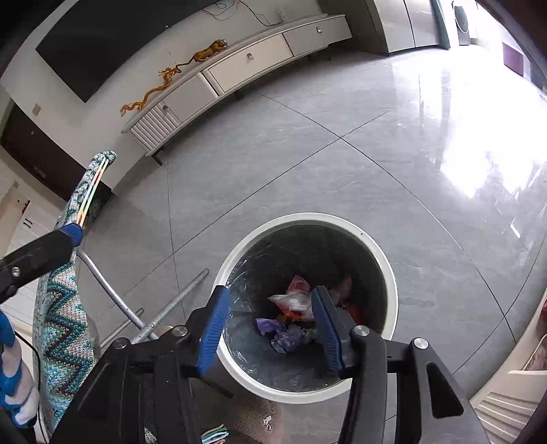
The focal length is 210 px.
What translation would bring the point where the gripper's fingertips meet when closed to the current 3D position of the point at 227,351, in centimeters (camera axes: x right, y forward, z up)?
(-5.9, 12.2, -11.8)

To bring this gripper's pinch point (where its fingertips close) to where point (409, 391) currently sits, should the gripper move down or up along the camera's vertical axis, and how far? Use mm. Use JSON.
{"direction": "down", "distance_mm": 18}

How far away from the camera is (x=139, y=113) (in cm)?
97.5

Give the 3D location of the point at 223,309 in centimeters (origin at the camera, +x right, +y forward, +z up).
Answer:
(-2.5, 10.5, -3.8)

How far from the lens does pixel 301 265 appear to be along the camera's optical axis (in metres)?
0.373

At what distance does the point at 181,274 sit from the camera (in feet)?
2.383

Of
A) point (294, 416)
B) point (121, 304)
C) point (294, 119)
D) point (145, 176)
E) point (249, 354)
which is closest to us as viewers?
point (249, 354)

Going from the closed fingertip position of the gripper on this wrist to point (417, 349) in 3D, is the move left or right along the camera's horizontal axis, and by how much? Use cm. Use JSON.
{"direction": "right", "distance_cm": 5.7}

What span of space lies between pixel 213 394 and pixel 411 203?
0.763m

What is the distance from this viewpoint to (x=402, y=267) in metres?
0.428

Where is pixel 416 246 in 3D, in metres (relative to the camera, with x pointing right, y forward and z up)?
(0.365, 0.431, -0.022)

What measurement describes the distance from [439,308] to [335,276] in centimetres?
28.6

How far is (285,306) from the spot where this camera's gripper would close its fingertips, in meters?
0.261

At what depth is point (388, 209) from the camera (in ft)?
1.661

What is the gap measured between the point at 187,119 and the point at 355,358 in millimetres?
1498

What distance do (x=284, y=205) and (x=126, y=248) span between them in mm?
970

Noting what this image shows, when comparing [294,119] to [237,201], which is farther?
[294,119]

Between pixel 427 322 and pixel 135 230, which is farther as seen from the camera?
pixel 135 230

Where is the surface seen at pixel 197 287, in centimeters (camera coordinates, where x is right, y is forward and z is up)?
(-24.2, 65.7, -16.5)

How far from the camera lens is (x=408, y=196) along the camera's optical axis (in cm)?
49.2

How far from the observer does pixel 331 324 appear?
0.086 meters

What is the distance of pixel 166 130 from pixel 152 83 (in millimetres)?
440

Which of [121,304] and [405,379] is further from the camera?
[121,304]

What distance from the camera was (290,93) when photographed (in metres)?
1.030

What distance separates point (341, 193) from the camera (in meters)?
0.592

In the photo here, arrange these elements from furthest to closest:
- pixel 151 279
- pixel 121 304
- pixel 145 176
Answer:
pixel 145 176
pixel 151 279
pixel 121 304

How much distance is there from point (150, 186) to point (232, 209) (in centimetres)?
84.3
